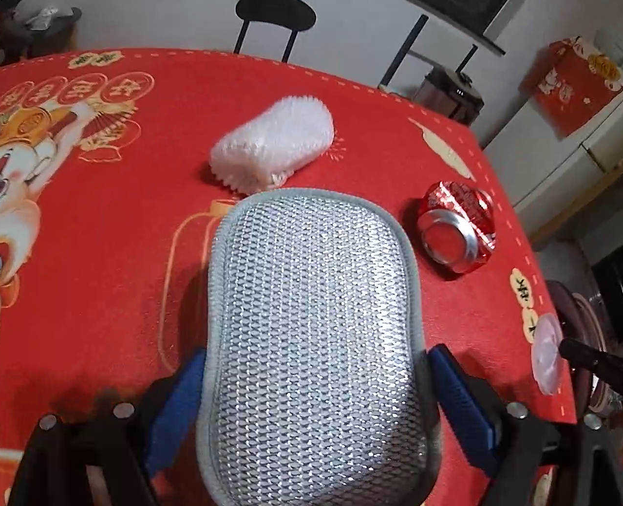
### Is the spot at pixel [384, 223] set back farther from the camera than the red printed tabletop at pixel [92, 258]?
Nope.

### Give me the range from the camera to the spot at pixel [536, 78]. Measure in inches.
~44.0 inches.

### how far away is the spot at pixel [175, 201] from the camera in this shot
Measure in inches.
~8.9 inches.

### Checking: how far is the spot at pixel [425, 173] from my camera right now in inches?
~14.4 inches.

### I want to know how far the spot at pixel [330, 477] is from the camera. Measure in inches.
~3.1 inches.

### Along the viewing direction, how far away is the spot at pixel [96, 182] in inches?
~8.2 inches.

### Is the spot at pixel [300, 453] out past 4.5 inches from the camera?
Nope.

